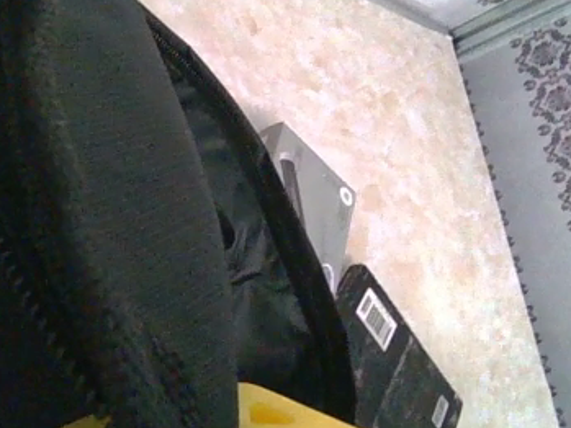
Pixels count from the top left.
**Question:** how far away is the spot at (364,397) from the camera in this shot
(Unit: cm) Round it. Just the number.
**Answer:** 45

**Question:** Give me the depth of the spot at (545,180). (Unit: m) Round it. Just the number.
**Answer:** 0.81

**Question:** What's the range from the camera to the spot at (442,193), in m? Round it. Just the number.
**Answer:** 0.66

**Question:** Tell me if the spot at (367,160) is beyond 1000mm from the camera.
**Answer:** No

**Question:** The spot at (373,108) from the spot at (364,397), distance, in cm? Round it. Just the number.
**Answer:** 27

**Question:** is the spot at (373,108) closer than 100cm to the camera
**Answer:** Yes

